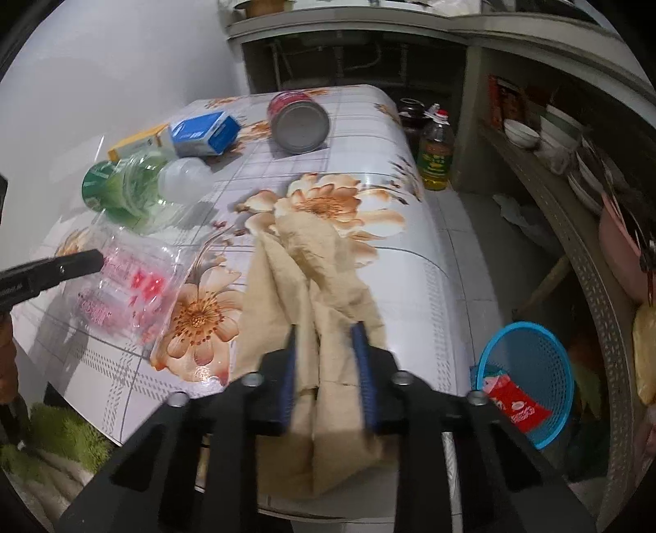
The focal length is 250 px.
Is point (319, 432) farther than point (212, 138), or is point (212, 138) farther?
point (212, 138)

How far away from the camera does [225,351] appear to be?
0.419ft

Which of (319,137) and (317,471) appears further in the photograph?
(319,137)

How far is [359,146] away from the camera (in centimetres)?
26.7

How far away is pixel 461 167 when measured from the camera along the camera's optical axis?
882 mm

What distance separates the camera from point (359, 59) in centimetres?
97.8

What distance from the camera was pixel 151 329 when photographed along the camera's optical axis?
0.453 feet

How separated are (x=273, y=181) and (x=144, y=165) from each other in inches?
5.10

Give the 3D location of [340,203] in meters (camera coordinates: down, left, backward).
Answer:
(-0.054, -0.012, -0.197)

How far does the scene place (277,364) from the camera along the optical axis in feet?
0.292

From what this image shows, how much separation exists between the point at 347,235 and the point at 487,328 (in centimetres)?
64.1

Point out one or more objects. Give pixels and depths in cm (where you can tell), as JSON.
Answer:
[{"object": "oil bottle", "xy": [437, 152], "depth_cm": 85.6}, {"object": "crumpled beige paper napkin", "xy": [324, 279], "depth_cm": 13.2}, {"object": "blue mesh basket", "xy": [529, 365]}, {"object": "table", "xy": [410, 287], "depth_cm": 14.8}]

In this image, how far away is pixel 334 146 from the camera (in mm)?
271

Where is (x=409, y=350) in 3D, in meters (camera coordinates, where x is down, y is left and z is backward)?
(0.042, -0.044, -0.123)

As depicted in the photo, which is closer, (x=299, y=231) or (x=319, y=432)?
(x=319, y=432)

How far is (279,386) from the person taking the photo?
0.256 ft

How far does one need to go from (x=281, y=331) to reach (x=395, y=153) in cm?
24.2

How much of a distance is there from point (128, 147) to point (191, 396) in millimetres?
309
